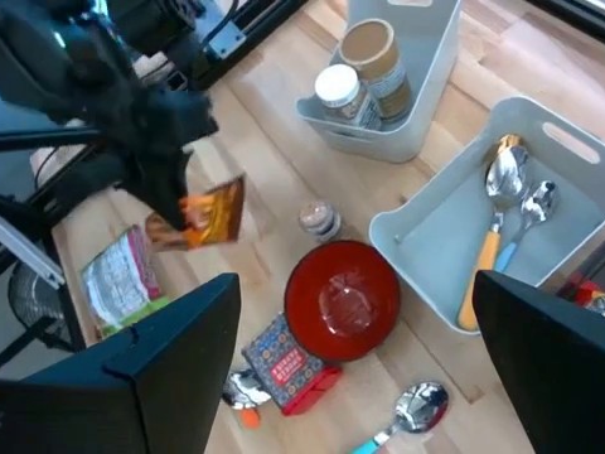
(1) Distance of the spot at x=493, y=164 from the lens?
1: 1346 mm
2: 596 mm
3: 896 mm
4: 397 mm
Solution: 4
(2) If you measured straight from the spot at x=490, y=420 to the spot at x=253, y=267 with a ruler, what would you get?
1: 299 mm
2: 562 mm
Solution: 1
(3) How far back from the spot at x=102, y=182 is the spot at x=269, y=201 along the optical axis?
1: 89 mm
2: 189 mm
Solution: 2
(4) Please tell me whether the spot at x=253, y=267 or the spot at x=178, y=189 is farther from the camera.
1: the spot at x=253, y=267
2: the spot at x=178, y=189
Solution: 1
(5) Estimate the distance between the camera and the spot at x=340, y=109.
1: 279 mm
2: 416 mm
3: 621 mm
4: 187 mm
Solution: 2
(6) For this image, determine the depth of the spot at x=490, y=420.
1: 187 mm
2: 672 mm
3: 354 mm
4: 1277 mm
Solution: 3
